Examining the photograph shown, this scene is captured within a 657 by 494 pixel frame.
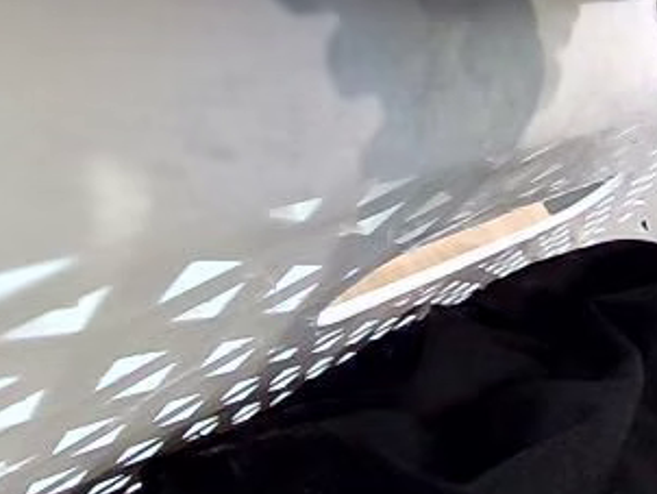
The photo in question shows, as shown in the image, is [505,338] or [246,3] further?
[505,338]

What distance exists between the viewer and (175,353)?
81 mm

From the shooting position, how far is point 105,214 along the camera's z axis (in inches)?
2.03

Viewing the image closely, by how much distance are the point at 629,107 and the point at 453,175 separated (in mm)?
41

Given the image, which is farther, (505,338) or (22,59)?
(505,338)

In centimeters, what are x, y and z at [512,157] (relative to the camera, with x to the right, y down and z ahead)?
(2.5, -1.2, 8.6)

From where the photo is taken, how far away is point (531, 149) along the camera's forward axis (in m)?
0.087

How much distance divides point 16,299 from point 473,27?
0.159 feet

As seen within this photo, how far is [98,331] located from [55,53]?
0.026m

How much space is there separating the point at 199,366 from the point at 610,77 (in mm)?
73

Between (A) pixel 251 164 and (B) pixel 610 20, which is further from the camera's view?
(B) pixel 610 20

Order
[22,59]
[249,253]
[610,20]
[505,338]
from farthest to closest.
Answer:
[505,338]
[610,20]
[249,253]
[22,59]

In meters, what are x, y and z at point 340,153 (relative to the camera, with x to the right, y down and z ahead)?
(0.001, -0.009, 0.060)

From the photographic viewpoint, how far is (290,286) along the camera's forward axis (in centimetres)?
8.5

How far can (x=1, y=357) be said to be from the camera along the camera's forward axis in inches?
2.19

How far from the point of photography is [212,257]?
0.063m

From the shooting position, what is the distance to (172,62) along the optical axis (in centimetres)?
4.9

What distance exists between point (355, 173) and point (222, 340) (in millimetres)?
37

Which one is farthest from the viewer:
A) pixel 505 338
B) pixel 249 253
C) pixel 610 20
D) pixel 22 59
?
pixel 505 338

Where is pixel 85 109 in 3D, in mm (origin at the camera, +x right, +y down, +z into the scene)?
(-17, -10, 48)

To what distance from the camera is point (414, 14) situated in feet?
0.200

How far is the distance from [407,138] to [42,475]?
6.6cm

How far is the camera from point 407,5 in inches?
2.39
